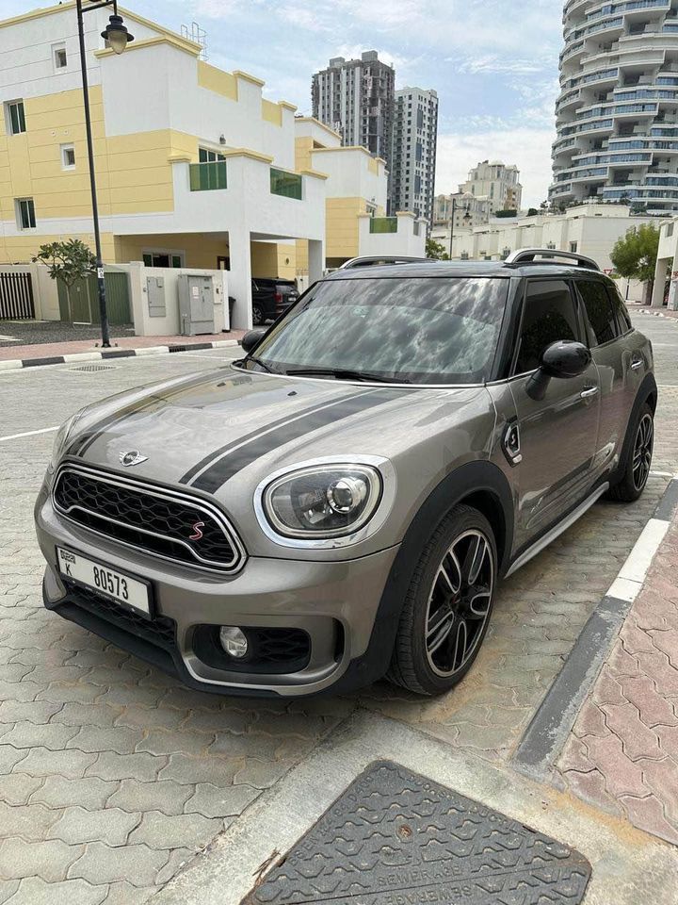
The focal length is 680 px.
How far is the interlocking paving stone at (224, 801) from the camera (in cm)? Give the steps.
Edges: (190, 798), (255, 799)
Real size ~ 20.6 cm
Apparent size = sqrt((255 - 190)**2 + (799 - 798)**2) = 65 px
Depth = focal length * real size / apparent size = 680 * 20.6 / 65 = 215.5 cm
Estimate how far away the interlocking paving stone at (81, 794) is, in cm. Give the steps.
Edges: (34, 791), (118, 793)
Real size ~ 27.0 cm
Apparent size = sqrt((118 - 34)**2 + (793 - 791)**2) = 84 px
Depth = focal length * real size / apparent size = 680 * 27.0 / 84 = 218.6 cm
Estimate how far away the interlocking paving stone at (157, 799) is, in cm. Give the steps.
Edges: (110, 795), (190, 800)
Real size ~ 25.5 cm
Apparent size = sqrt((190 - 110)**2 + (800 - 795)**2) = 80 px
Depth = focal length * real size / apparent size = 680 * 25.5 / 80 = 216.8 cm
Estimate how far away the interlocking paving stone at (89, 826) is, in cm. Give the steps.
Edges: (54, 823), (136, 828)
Real size ~ 24.6 cm
Apparent size = sqrt((136 - 54)**2 + (828 - 823)**2) = 82 px
Depth = focal length * real size / apparent size = 680 * 24.6 / 82 = 204.0 cm
